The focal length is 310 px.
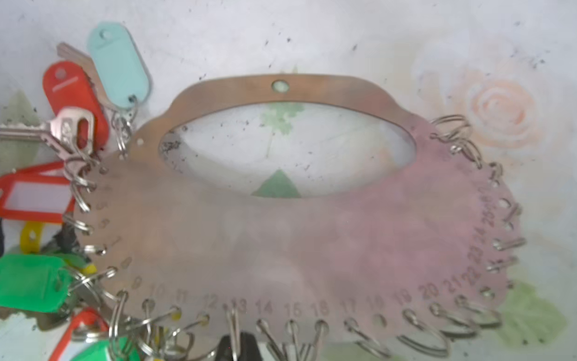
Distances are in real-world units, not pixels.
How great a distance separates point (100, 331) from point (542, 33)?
26.3 cm

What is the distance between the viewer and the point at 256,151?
0.158 metres

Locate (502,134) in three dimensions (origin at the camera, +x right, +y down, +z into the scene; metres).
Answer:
(0.106, -0.022, 0.180)

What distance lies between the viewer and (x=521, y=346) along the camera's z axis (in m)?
0.167

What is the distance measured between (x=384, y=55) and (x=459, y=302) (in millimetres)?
117

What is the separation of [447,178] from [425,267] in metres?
0.042

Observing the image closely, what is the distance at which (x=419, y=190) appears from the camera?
0.465ft

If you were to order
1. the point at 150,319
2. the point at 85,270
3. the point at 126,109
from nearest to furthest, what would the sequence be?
the point at 150,319
the point at 85,270
the point at 126,109

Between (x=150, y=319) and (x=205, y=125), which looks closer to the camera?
(x=150, y=319)

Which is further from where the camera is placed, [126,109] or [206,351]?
[126,109]

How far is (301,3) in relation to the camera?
0.567ft

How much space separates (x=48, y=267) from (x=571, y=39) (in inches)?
11.13

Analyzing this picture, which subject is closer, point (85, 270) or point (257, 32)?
point (85, 270)

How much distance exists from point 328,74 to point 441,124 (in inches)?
2.44

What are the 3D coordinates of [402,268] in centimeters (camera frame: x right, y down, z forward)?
(4.0, 2.9, 12.1)

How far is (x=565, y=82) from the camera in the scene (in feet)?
0.620

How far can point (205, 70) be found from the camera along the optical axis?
16.0cm

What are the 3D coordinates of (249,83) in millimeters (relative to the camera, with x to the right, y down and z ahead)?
(-21, -47, 160)

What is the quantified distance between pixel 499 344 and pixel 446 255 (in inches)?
2.86

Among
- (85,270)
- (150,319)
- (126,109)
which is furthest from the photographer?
(126,109)

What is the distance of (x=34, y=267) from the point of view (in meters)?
0.120

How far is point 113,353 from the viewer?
11.5 centimetres

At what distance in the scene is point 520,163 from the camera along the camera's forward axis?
0.179 meters
